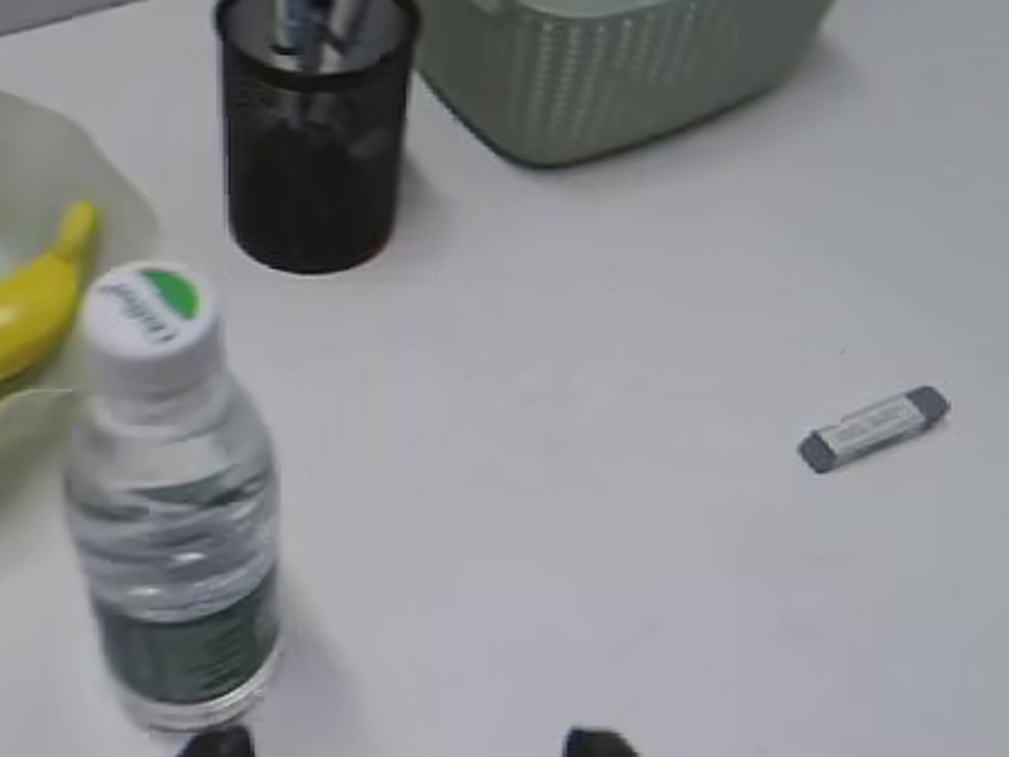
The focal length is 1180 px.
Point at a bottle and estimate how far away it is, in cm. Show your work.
Location: (174, 474)
Edges: (68, 498), (277, 495)
Apparent size = √((277 - 68)² + (498 - 495)²) = 209 px
Actual size ≈ 5.6 cm
Depth = focal length × actual size / apparent size = 1180 × 5.6 / 209 = 31.6 cm
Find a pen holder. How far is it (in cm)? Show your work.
Location: (313, 126)
Edges: (224, 120), (404, 124)
Apparent size = √((404 - 224)² + (124 - 120)²) = 180 px
Actual size ≈ 7.5 cm
Depth = focal length × actual size / apparent size = 1180 × 7.5 / 180 = 49.2 cm
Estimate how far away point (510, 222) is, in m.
0.538
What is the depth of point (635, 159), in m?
0.568
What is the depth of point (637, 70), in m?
0.528
